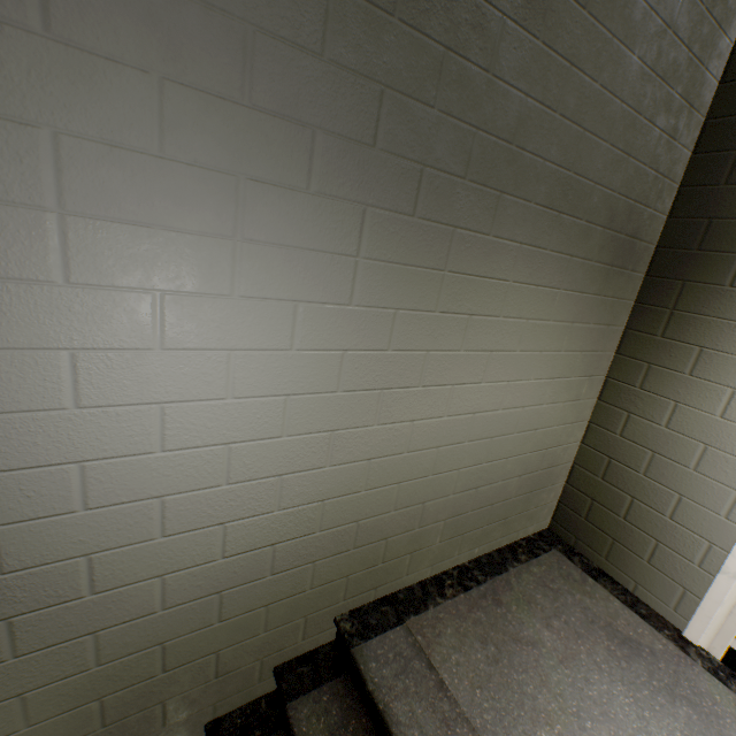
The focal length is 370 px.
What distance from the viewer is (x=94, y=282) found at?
3.01 feet

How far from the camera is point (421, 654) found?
1770 mm

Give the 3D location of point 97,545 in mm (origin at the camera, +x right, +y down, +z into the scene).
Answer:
(-844, 554, 1146)

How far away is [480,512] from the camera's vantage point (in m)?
2.25

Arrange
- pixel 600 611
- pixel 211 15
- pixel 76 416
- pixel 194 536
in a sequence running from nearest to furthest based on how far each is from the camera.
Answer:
pixel 211 15
pixel 76 416
pixel 194 536
pixel 600 611

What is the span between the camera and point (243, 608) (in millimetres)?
1546

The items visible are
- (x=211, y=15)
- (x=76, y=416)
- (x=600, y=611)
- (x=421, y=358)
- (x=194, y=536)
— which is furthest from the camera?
(x=600, y=611)

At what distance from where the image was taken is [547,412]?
7.38 ft

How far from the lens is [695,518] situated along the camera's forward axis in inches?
81.9

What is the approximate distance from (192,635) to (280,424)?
94 centimetres

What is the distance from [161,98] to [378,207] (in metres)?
0.64

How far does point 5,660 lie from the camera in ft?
3.70

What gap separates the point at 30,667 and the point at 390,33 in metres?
2.24

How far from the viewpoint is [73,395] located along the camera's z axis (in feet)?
3.21

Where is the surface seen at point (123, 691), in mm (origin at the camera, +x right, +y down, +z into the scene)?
(-920, 1219, 1386)

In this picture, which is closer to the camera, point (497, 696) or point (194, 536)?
point (194, 536)

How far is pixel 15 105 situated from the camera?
75cm

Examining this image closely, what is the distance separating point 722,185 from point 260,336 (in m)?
2.51

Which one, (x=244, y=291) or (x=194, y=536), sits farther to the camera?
(x=194, y=536)

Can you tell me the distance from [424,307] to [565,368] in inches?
46.9

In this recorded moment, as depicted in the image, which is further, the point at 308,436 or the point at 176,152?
the point at 308,436

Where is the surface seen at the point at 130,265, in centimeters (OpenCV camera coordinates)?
(-61, -26, 94)

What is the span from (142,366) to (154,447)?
269 millimetres
